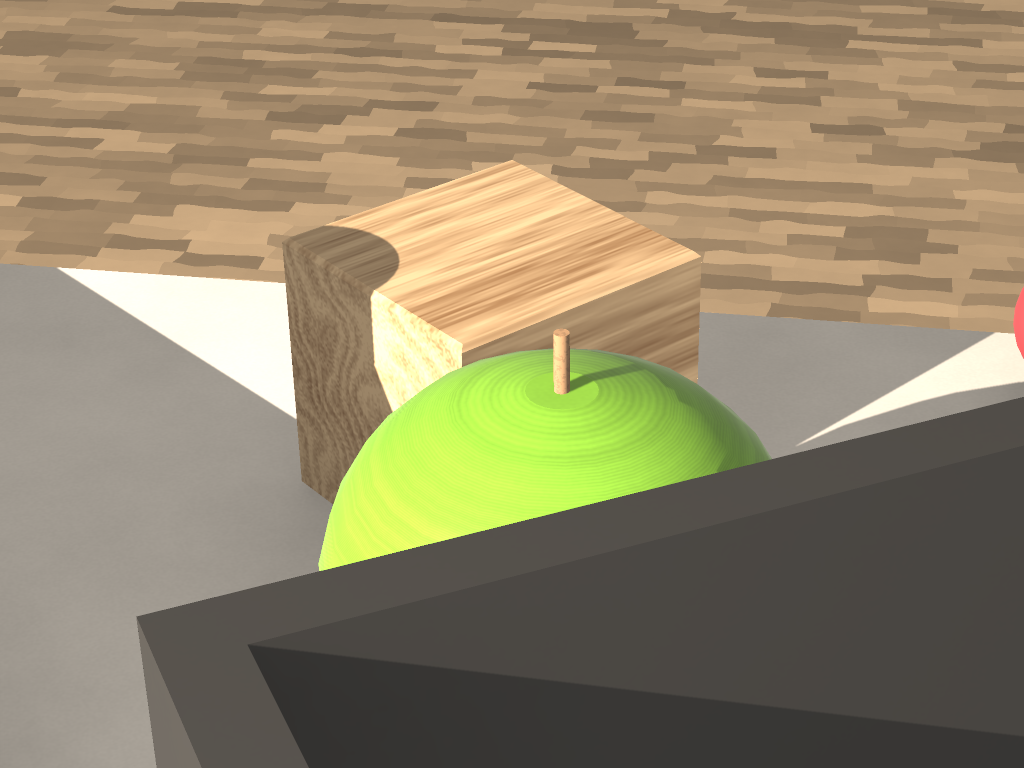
Looking at this photo, would you say the spot at pixel (376,511) is nearer to the camera than the spot at pixel (832,18)? Yes or no?
Yes.
depth from camera for the spot at pixel (467,212)
(Unit: inches) A rough figure will do. Leave out the unit.
16
Can you tell if the spot at pixel (858,674) is more than 20 inches away from the camera? Yes or no?
No.
Can you measure the spot at pixel (462,499) to the spot at pixel (832,18), in inches? A rough figure will do. Leave out the unit.
97
